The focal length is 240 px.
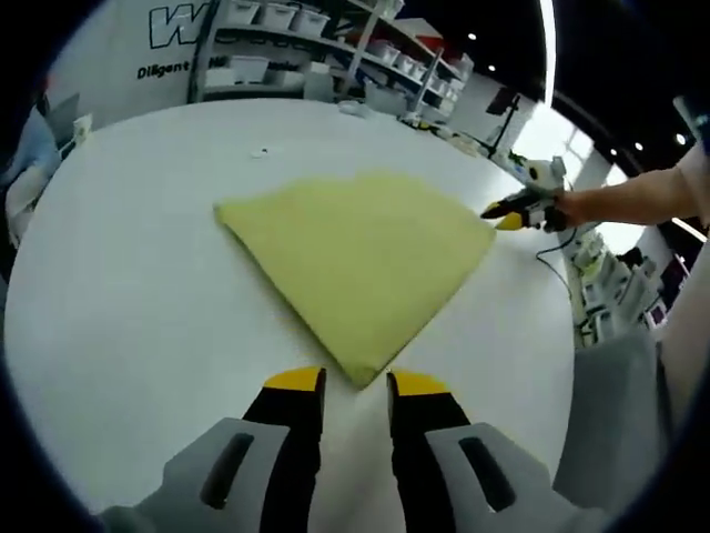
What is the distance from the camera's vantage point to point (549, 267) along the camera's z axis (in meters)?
0.419

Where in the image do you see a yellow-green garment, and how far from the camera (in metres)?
(361, 250), 0.229 metres

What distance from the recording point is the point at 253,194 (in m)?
0.243

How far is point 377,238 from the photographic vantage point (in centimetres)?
25.4

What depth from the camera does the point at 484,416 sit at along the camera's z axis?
0.142 metres

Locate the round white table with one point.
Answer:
[122,289]

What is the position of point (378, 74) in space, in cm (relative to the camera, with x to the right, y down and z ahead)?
(29.8, -296.0, 276.1)

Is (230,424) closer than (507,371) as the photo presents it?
Yes

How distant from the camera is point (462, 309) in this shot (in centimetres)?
22.1

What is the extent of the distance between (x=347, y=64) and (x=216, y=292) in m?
3.346

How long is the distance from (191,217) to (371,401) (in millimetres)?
229

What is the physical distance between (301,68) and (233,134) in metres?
2.220

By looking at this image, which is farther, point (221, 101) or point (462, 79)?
point (462, 79)

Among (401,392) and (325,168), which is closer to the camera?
(401,392)

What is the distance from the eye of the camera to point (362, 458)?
0.105 meters

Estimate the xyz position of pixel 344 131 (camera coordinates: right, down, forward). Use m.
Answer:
(-0.041, -0.364, 0.565)

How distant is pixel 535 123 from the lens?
11.505 ft

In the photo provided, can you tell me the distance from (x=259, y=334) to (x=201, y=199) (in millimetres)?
175

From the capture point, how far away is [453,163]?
0.747m
